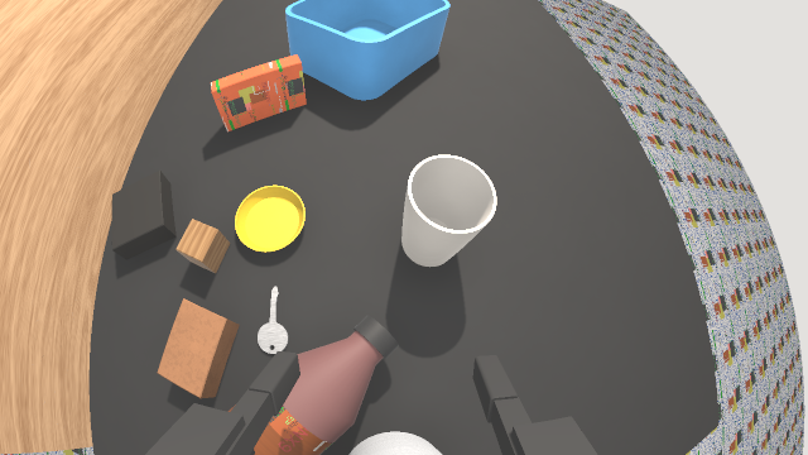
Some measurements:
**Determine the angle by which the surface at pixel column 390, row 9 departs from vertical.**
0 deg

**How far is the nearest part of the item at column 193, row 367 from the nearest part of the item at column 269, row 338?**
0.02 metres

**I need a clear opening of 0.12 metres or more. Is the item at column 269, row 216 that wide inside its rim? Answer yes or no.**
No

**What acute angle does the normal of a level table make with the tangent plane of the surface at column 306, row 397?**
87 deg

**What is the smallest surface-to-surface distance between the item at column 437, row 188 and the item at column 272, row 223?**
0.08 metres

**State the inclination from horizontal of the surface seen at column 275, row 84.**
90 deg

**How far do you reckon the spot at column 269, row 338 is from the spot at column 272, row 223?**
0.10 metres

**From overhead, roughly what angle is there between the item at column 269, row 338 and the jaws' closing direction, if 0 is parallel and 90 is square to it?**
71 deg

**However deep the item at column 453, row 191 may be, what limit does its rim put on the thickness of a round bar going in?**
0.06 metres

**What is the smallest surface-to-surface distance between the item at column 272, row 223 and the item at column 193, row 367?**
0.06 metres

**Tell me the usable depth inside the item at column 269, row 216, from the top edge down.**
0.01 metres

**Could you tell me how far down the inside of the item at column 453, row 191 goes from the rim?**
0.08 metres

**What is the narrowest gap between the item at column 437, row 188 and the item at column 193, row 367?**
0.15 metres

